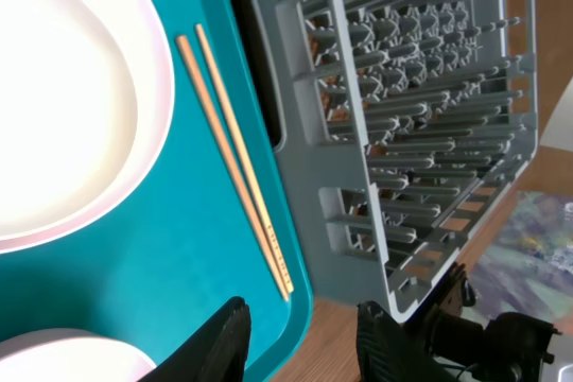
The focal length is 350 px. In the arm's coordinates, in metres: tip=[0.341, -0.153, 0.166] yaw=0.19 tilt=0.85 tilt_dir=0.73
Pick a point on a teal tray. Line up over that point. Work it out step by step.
Teal tray: at (129, 281)
Where the gripper would land: (113, 230)
Error right in the image ≈ 0.010 m
Error up in the image ≈ -0.037 m
Image right, in the arm's axes = (cos(yaw), sin(yaw)) = (cos(0.19), sin(0.19)) = (0.982, 0.189)
Image up, in the arm's axes = (-sin(yaw), cos(yaw)) = (-0.189, 0.982)
Move = error right × image right + error up × image up = 0.010 × (0.982, 0.189) + (-0.037) × (-0.189, 0.982) = (0.017, -0.034) m
New position = tip + move = (0.341, -0.153) + (0.017, -0.034) = (0.358, -0.187) m
Distance to move = √(0.017² + (-0.034)²) = 0.038 m
Lined up before moving (within 0.02 m)? 0.038 ≥ 0.02, so no
